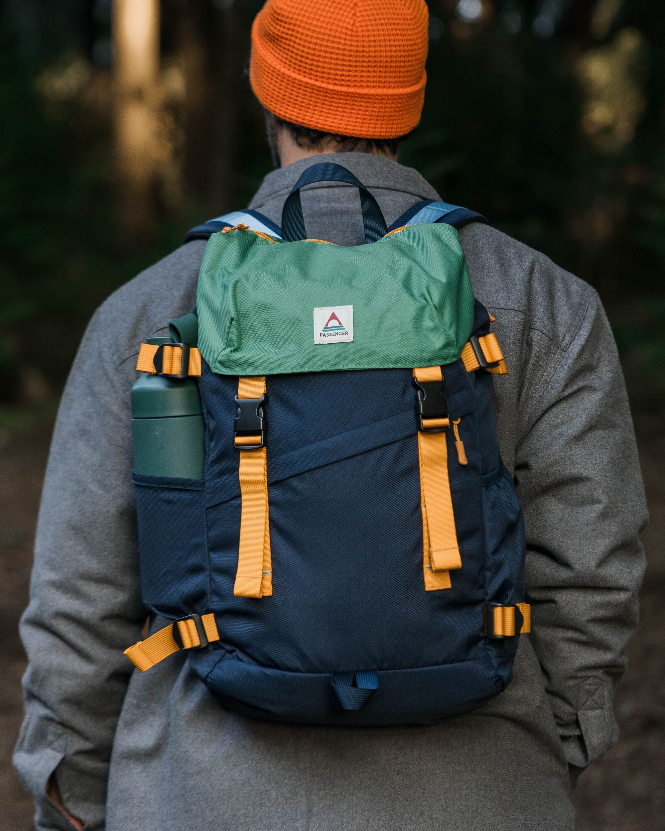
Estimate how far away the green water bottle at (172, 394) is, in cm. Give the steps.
Opposite edges: (176, 319), (182, 478)
Real span ≈ 14.2 cm
Span in pixels = √((182 - 176)² + (478 - 319)²) = 159 px
Focal length ≈ 2510 px
Distance from the camera = focal length · real span / span in pixels = 2510 · 14.2 / 159 = 224.2 cm
